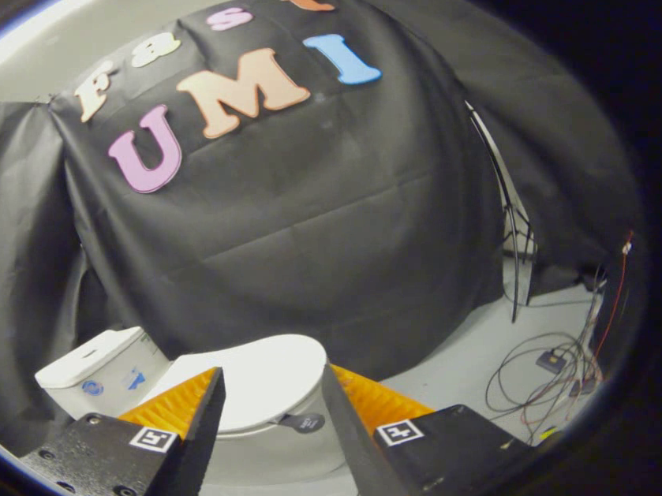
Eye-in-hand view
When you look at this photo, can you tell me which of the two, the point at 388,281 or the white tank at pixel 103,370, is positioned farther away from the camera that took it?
I'd go with the point at 388,281.
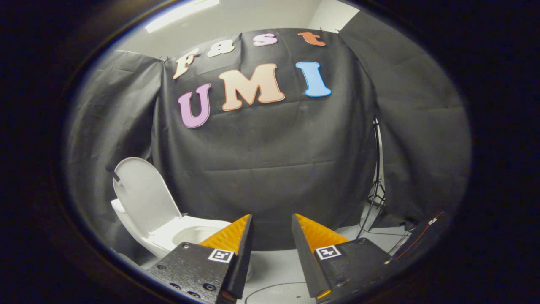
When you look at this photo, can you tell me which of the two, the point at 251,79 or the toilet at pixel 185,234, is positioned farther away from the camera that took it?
I'd go with the point at 251,79.
